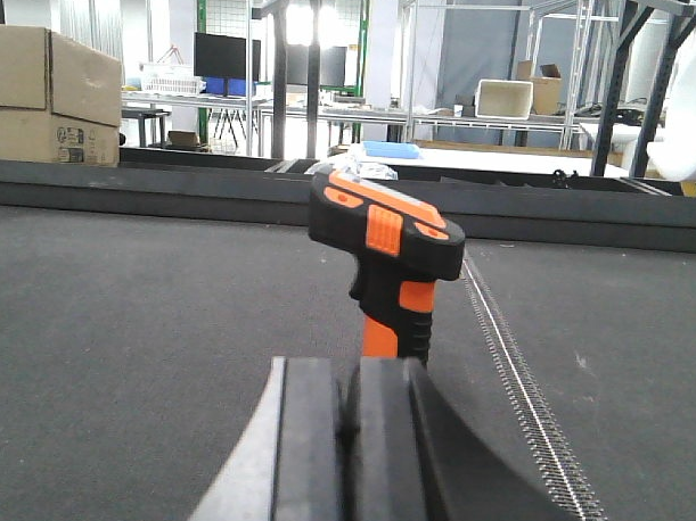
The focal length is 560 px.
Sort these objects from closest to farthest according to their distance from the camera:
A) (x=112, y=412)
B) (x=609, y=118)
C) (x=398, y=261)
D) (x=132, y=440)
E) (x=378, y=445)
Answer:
1. (x=378, y=445)
2. (x=398, y=261)
3. (x=132, y=440)
4. (x=112, y=412)
5. (x=609, y=118)

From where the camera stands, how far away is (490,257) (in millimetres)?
830

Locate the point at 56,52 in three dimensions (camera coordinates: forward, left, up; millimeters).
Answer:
(945, 488, 349)

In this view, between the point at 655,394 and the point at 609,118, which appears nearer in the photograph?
the point at 655,394

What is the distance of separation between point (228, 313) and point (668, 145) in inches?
55.23

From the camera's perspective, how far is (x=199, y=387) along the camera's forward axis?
18.02 inches

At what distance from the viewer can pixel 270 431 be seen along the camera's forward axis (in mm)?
95

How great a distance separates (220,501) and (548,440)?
15.05 inches

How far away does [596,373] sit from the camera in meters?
0.52

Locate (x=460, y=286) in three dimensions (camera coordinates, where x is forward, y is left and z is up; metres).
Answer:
(0.708, -0.141, -0.033)

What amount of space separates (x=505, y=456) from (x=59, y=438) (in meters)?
0.30

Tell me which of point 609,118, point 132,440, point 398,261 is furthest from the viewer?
point 609,118

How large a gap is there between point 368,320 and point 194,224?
2.040 feet

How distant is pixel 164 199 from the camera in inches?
37.49

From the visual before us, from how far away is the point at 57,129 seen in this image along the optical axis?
98.1 centimetres

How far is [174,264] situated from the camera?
73.4cm

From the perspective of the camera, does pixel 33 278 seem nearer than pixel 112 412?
No

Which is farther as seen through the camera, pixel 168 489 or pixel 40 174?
pixel 40 174

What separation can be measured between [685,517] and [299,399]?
0.35 m

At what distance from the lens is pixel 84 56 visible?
1035 millimetres

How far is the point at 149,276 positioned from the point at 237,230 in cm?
23.6

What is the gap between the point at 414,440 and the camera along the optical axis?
9.0 cm

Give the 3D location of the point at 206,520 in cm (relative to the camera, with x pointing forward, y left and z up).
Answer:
(7.7, 1.9, -3.5)
